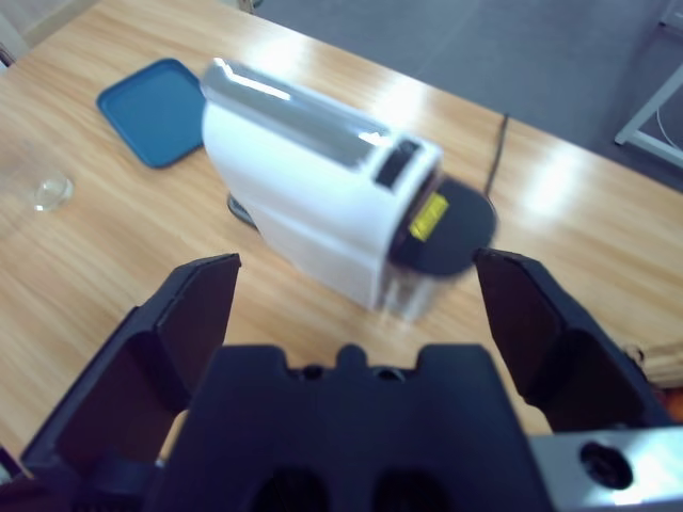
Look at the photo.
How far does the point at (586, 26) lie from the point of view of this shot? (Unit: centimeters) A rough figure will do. approximately 190 centimeters
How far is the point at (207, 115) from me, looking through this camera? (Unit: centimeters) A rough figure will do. approximately 27 centimeters
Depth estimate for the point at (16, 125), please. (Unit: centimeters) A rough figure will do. approximately 56 centimeters
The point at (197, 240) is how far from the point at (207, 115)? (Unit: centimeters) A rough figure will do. approximately 24 centimeters
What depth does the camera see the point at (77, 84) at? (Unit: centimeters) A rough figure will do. approximately 59 centimeters
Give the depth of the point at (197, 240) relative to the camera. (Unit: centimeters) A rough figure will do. approximately 46 centimeters
